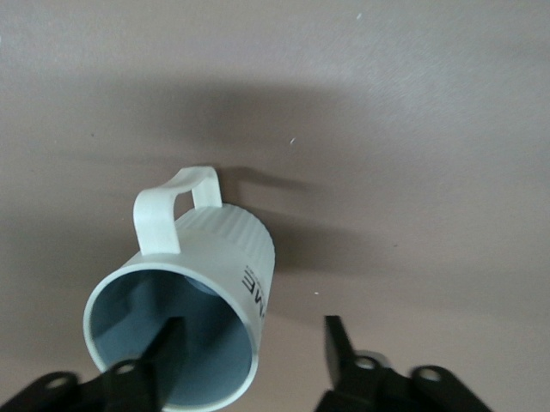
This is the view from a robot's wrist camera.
From what the wrist cam shows, up or down to be dead-on the cup near (194, 275)? Answer: Up
Quick one: lateral offset from the jaws to the cup near (194, 275)? Answer: Left 2.3 cm
